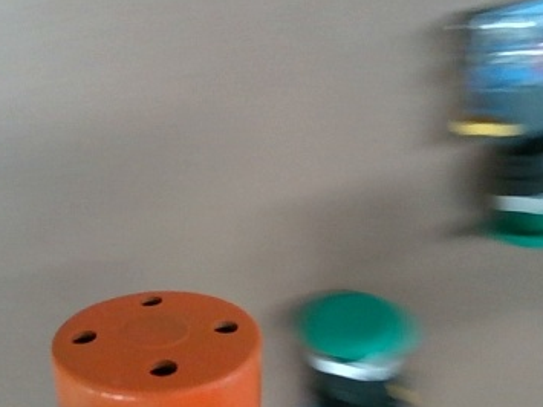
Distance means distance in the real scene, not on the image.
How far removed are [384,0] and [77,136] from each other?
11.4 centimetres

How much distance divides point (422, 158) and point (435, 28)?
0.044m

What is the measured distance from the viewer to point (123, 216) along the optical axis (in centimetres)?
21.9

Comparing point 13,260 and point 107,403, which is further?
point 13,260

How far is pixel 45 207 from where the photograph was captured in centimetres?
21.6

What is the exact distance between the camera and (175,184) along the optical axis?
0.216m

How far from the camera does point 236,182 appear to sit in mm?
218

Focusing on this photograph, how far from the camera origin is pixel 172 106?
20.7 cm

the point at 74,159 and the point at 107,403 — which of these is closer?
the point at 107,403

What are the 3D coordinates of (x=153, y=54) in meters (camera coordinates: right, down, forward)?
(-0.040, -0.050, 0.201)

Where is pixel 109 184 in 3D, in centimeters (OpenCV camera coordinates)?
(-6.0, -0.7, 21.5)

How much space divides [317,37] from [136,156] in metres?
0.074

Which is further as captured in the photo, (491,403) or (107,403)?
(491,403)

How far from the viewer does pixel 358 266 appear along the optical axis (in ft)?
0.759

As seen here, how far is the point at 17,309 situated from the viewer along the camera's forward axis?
0.750 ft

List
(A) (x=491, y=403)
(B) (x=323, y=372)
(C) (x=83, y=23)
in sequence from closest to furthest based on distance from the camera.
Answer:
1. (C) (x=83, y=23)
2. (B) (x=323, y=372)
3. (A) (x=491, y=403)

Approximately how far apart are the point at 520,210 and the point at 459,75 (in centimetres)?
5.0

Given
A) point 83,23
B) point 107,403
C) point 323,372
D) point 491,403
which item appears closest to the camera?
point 107,403

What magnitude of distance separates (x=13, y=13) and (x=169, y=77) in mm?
56

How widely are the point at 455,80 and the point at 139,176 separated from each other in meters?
0.114

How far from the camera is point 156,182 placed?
216mm

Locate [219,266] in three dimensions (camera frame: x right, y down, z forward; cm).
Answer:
(-2.0, 2.5, 22.8)

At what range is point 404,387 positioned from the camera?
25.0 cm
